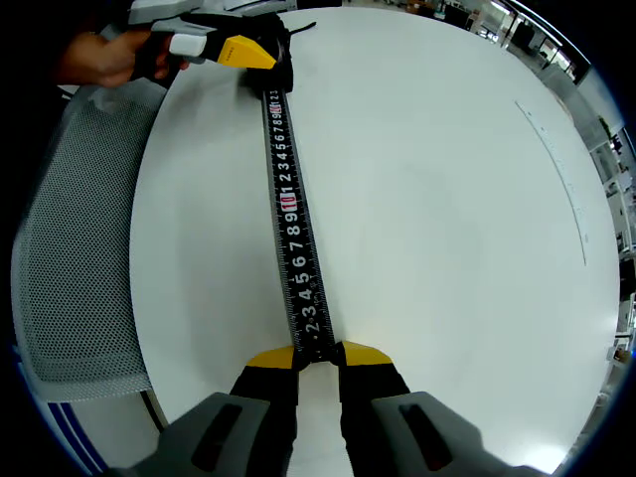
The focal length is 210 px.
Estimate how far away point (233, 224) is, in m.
0.145
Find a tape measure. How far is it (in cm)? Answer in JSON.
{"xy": [303, 290], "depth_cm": 11.8}
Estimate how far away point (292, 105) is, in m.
0.167
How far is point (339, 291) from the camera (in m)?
0.132
